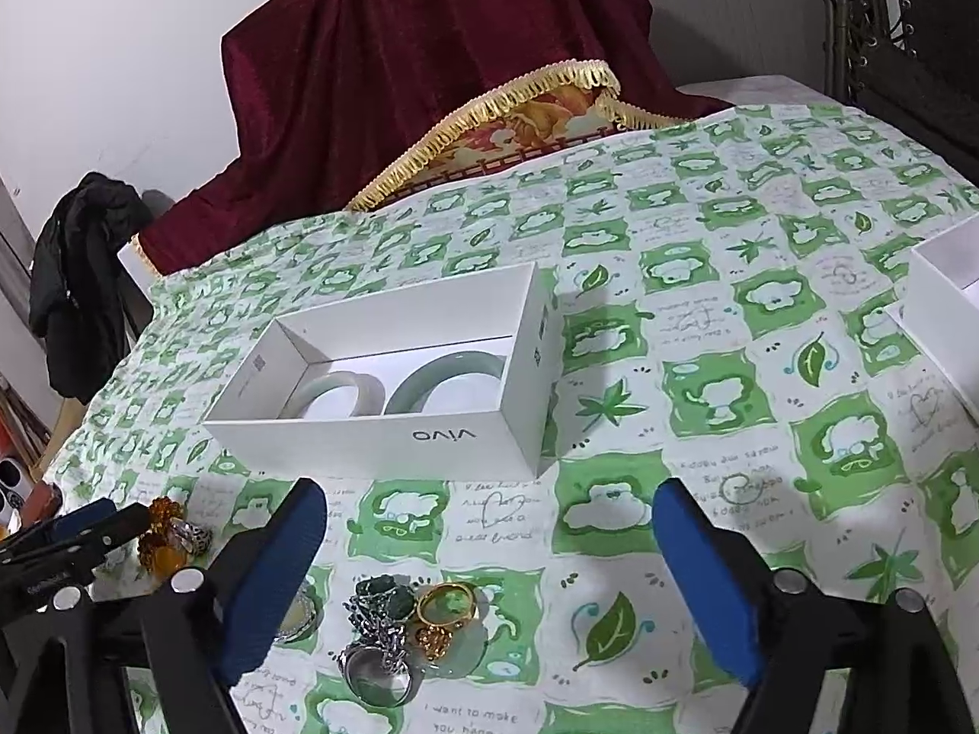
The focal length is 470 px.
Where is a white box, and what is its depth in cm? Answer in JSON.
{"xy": [477, 428], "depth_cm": 17.0}
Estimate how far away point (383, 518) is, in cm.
19.7
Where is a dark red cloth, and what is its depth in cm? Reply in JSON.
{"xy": [435, 12], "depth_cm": 36.4}
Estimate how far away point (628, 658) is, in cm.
12.1
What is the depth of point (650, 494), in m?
0.161
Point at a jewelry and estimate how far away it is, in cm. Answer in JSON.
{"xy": [417, 387], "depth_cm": 24.9}
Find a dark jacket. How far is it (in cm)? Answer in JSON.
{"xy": [96, 312], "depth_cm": 84.0}
